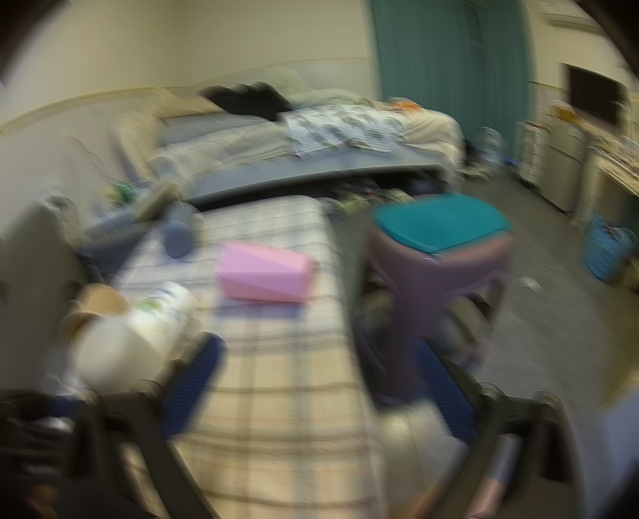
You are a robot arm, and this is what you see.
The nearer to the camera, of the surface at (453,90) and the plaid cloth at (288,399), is the plaid cloth at (288,399).
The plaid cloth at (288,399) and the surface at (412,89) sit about 328 centimeters from each other.
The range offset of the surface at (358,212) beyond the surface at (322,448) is 134 centimeters.
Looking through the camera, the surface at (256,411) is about 18 centimeters away.
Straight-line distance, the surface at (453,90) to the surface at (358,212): 255 centimeters.
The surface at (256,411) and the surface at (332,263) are 21 centimeters apart.
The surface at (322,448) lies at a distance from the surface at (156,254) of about 44 centimeters.
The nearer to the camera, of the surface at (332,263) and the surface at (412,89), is the surface at (332,263).
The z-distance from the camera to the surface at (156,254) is 41 centimeters.
